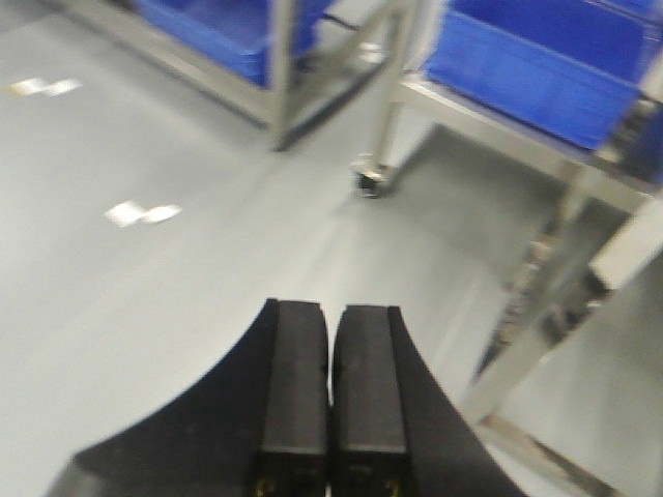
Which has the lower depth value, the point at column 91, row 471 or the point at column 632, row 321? That would be the point at column 91, row 471.
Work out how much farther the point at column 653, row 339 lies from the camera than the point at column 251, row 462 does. By about 1.19 m.
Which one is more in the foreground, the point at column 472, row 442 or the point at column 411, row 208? Should be the point at column 472, row 442.
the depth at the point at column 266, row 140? It's about 1.47 m away.
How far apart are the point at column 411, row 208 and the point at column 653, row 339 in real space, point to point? I get 0.67 m.
